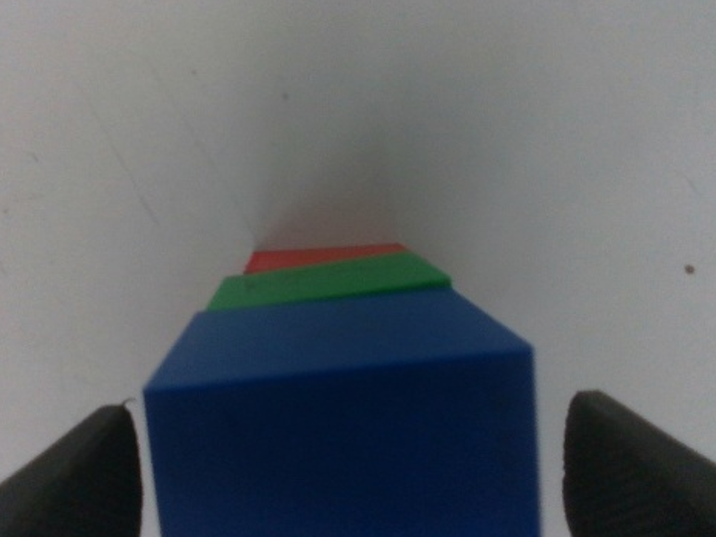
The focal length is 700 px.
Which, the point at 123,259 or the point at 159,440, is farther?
the point at 123,259

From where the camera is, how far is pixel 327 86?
0.225m

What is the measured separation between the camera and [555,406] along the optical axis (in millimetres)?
246

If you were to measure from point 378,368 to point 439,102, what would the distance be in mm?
132

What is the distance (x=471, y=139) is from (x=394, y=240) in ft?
0.136

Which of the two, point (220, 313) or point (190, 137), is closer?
point (220, 313)

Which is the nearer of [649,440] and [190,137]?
[649,440]

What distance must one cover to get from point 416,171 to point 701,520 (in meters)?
0.164

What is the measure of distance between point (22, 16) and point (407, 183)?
131 mm

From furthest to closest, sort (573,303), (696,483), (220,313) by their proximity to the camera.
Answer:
1. (573,303)
2. (220,313)
3. (696,483)

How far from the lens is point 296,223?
0.229 meters

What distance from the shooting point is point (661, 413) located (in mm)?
250

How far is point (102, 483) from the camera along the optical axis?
0.101 metres

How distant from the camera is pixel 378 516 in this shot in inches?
4.71

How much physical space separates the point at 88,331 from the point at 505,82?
0.159m

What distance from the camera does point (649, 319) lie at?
0.245 m

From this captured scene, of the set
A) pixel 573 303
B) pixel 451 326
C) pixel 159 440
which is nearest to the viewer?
pixel 159 440

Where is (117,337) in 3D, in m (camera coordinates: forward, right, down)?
(0.229, -0.080, 0.023)

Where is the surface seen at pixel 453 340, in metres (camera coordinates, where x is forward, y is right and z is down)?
(0.137, 0.019, 0.014)

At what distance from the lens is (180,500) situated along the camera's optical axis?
114 mm

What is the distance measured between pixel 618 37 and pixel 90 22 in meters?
0.168

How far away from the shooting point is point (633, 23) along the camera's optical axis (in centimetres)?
23.1

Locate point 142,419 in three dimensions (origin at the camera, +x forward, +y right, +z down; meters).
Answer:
(0.238, -0.074, 0.052)
